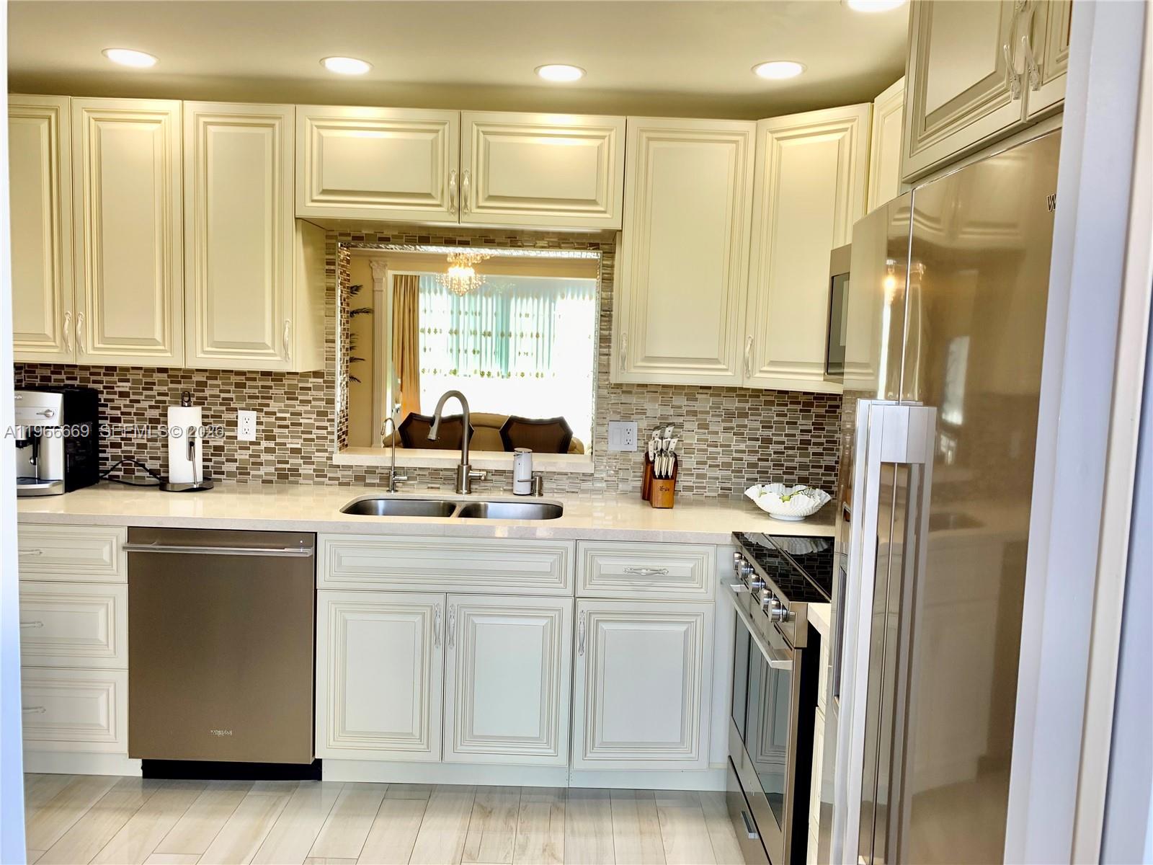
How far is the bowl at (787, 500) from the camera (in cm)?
308.0
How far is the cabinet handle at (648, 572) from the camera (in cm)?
279.7
